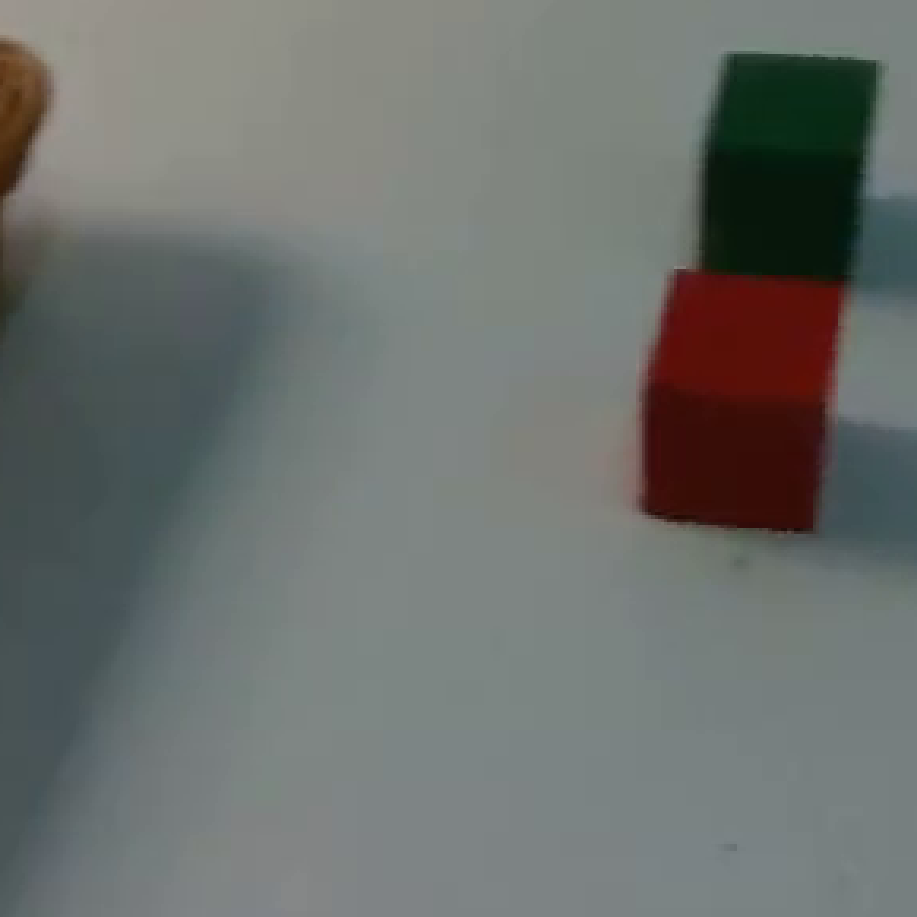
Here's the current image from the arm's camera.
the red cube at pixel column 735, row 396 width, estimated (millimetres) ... 47
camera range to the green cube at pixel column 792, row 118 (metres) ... 0.579
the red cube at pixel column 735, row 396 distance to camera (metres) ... 0.500
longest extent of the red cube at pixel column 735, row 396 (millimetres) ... 67
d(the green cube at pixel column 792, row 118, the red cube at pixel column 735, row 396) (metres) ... 0.125
